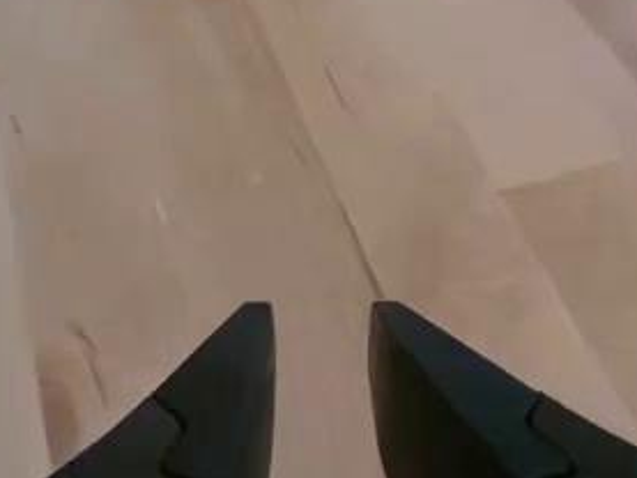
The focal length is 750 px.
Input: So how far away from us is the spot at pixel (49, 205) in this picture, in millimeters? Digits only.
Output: 208
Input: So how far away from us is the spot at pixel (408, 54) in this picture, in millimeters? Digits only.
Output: 251
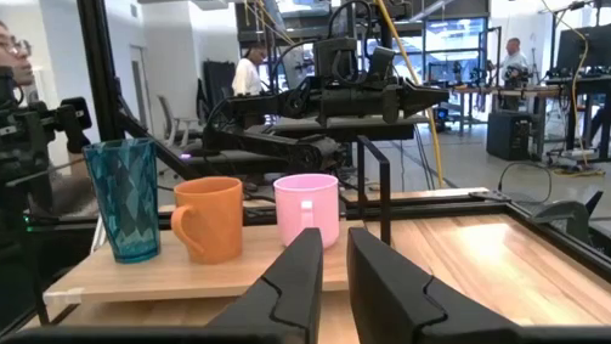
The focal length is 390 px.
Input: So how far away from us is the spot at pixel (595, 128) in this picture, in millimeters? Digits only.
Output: 3879
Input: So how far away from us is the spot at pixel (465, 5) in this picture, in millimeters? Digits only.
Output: 5333
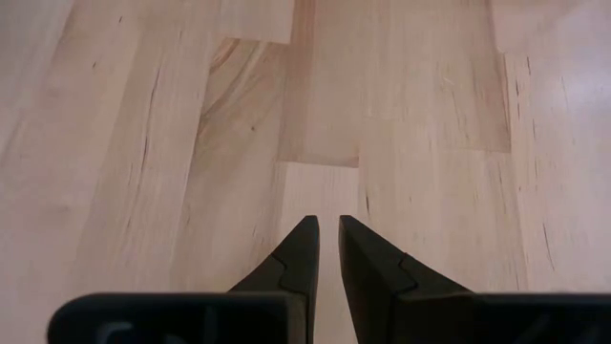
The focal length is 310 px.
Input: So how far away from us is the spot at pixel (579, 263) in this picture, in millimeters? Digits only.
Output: 165
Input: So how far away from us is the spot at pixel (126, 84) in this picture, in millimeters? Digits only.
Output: 176
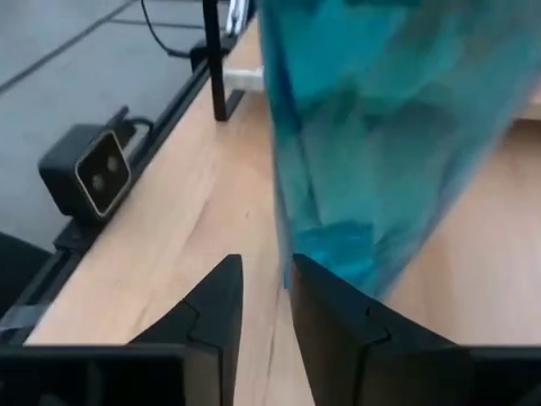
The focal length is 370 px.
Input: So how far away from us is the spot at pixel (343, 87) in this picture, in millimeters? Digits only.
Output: 106
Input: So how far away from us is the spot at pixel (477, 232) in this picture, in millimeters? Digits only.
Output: 232
